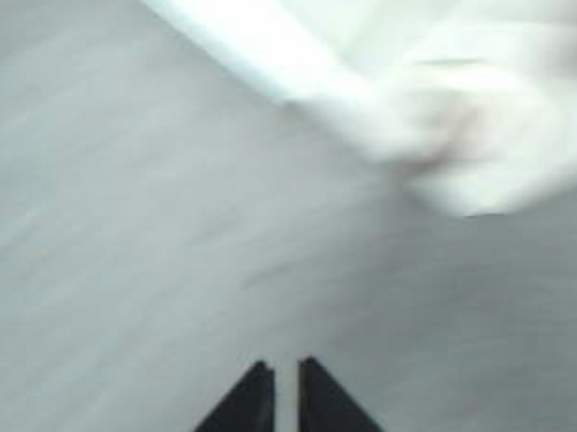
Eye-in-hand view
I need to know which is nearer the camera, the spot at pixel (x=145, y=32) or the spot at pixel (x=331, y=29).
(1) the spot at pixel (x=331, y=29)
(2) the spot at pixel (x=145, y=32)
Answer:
(1)
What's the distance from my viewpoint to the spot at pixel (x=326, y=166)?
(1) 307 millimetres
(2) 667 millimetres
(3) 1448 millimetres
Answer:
(1)
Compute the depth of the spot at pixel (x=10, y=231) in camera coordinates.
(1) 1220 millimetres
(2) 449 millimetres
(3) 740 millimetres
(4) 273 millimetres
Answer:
(4)
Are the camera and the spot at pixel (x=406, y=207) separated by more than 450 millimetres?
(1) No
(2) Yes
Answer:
(1)
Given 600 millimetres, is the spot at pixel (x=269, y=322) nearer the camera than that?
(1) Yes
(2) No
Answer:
(1)
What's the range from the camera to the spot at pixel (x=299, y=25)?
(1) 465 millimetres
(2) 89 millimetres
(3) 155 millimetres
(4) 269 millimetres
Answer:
(4)
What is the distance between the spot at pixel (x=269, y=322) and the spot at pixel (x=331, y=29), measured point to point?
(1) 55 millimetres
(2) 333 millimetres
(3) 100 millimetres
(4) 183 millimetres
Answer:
(3)
